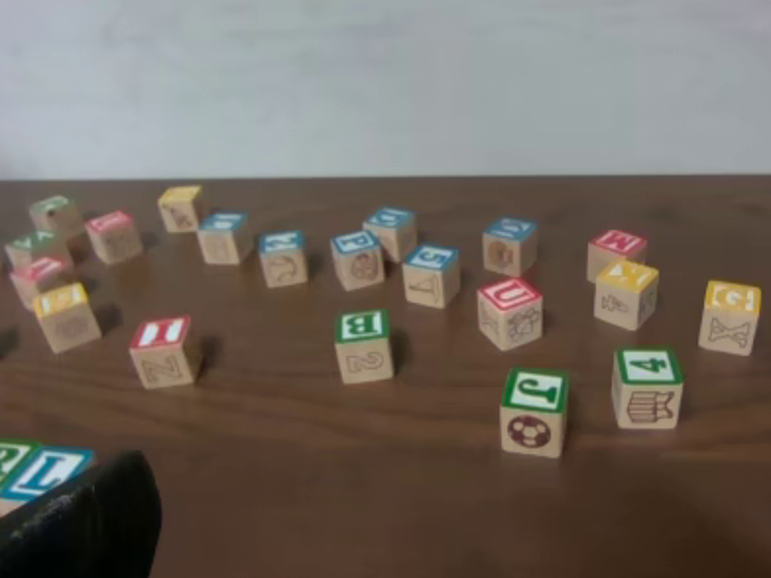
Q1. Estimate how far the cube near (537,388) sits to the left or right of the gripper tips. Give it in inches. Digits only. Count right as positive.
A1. 1.4

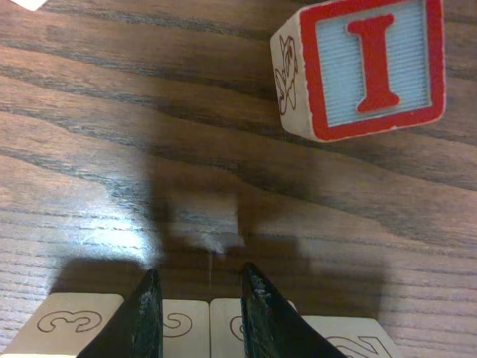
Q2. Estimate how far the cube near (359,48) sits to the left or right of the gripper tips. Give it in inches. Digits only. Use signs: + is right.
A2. 1.4

